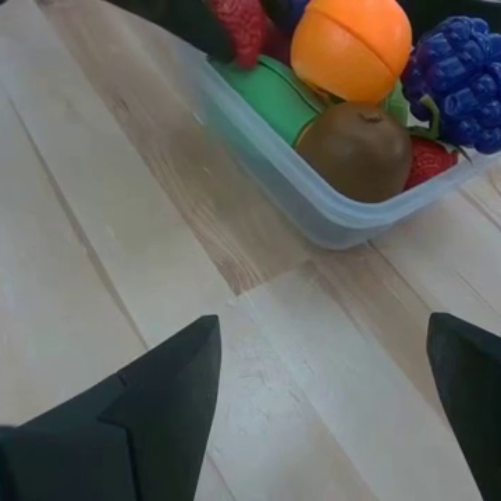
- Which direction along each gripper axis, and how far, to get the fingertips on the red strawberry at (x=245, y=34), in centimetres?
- Left 2.8 centimetres, up 7.8 centimetres, forward 13.8 centimetres
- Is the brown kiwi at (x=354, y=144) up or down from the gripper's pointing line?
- Up
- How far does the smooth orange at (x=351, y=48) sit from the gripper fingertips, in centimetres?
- Approximately 13.2 centimetres
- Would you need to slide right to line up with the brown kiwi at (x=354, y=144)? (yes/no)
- Yes
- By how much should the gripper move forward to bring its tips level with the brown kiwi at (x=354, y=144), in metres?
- Approximately 0.093 metres
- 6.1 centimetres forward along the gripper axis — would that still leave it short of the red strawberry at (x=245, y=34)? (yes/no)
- Yes
